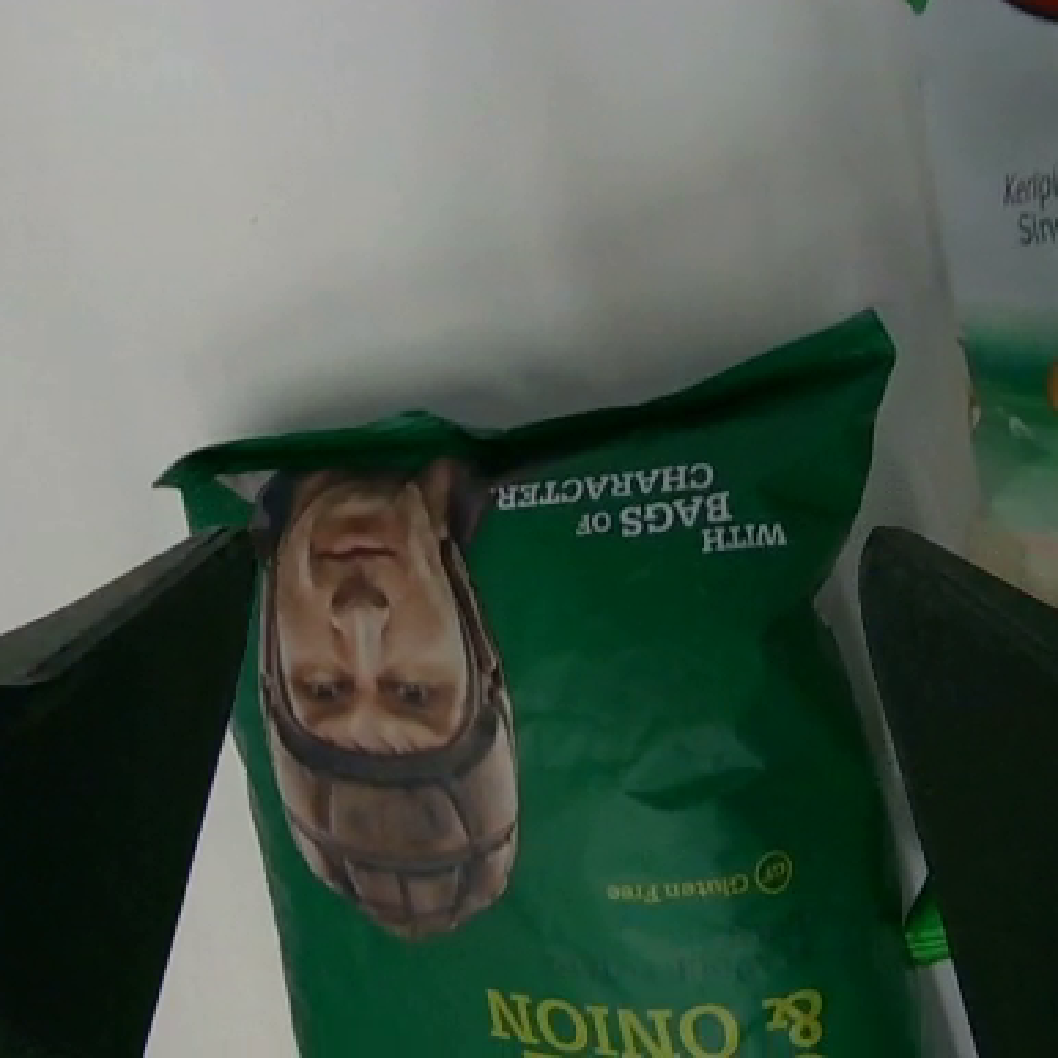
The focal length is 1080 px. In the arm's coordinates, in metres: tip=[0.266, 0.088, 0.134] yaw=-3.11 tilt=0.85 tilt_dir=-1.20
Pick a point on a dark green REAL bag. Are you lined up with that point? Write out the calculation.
Dark green REAL bag: at (563, 782)
Going straight down, the gripper lands at: (675, 483)
Error right in the picture ≈ -0.021 m
Error up in the picture ≈ -0.060 m
Picture right, in the arm's axes = (cos(yaw), sin(yaw)) = (cos(-3.11), sin(-3.11)) = (-1.000, -0.032)
Picture up, in the arm's axes = (-sin(yaw), cos(yaw)) = (0.032, -1.000)
Move = error right × picture right + error up × picture up = -0.021 × (-1.000, -0.032) + (-0.060) × (0.032, -1.000) = (0.019, 0.061) m
Goal = tip + move = (0.266, 0.088) + (0.019, 0.061) = (0.285, 0.149) m
Distance to move = √(0.019² + 0.061²) = 0.064 m
Lined up (within 0.02 m)? 0.064 ≥ 0.02, so no
